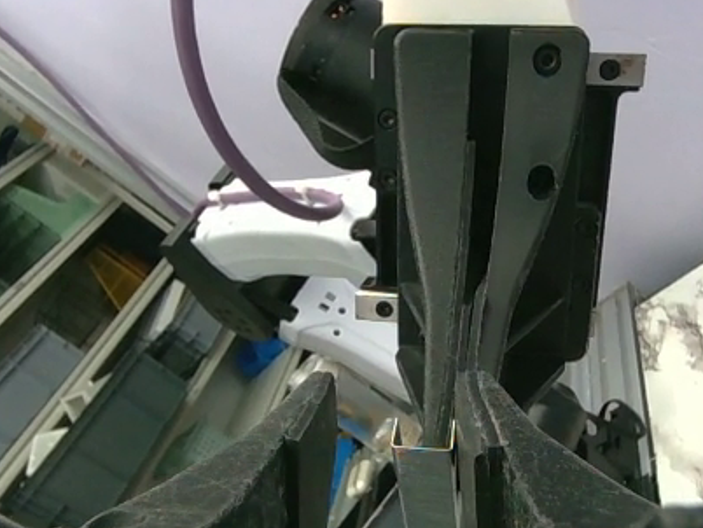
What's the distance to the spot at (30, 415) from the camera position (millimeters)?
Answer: The camera is 2114 mm from the spot at (30, 415).
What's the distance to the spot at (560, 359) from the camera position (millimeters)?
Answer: The camera is 208 mm from the spot at (560, 359).
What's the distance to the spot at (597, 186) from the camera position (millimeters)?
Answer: The camera is 206 mm from the spot at (597, 186).
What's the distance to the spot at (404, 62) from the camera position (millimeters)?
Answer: The camera is 188 mm from the spot at (404, 62).
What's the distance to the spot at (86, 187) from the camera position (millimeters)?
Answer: The camera is 2805 mm from the spot at (86, 187).
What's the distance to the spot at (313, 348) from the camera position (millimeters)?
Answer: The camera is 561 mm from the spot at (313, 348).
